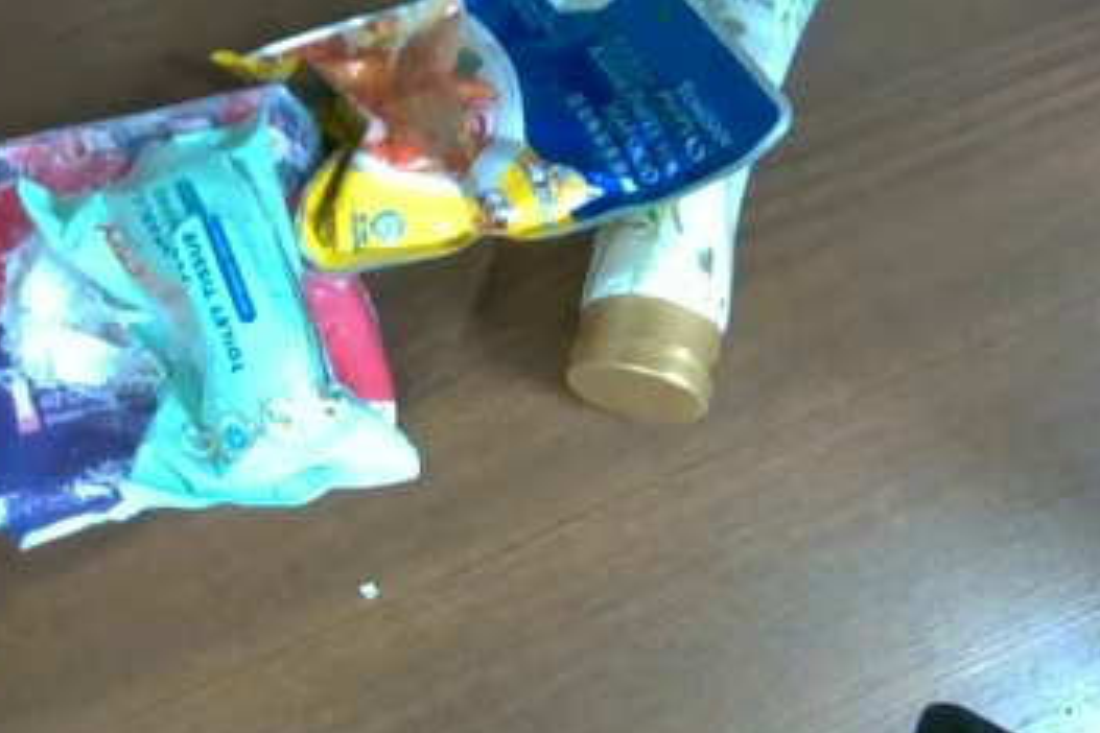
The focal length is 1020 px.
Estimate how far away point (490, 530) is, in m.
0.36
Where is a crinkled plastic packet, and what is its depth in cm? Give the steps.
Pixel: (550, 92)
Edges: (307, 189), (700, 9)
Size in the image = sqrt((700 - 307)^2 + (189 - 9)^2) = 432 px
True size: about 14.7 cm
Depth = focal length * true size / size in the image = 1020 * 14.7 / 432 = 34.7 cm
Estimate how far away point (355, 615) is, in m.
0.35
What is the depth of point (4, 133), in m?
0.38
